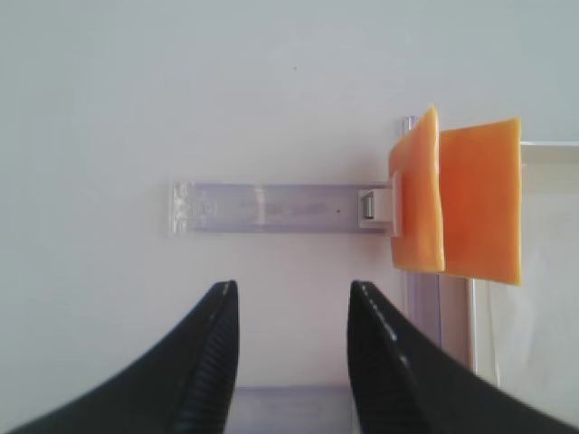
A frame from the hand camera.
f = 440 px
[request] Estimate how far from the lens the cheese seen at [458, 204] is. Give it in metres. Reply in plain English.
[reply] Its depth is about 0.263 m.
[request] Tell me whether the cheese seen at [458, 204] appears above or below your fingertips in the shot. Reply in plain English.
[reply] The cheese seen at [458, 204] appears above the fingertips in the shot.
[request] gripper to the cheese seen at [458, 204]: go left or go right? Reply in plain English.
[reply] I'm going with right.
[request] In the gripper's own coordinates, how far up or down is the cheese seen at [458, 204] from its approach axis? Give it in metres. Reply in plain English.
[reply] It's 0.030 m down in the gripper's frame.
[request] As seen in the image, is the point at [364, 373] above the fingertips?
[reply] No.
